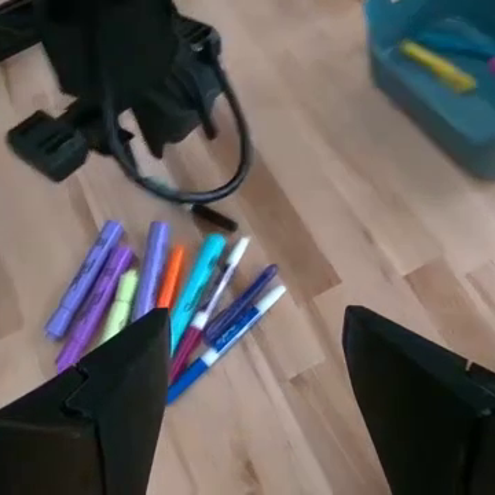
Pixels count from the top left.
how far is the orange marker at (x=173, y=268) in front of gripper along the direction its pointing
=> 26.9 cm.
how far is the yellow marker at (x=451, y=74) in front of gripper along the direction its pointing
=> 36.4 cm.
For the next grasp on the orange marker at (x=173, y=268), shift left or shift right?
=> Left.
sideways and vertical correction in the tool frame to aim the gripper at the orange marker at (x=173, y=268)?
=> 5.2 cm to the left, then 10.1 cm down.
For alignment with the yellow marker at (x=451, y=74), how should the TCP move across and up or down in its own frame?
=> 21.3 cm to the right, then 6.3 cm up.
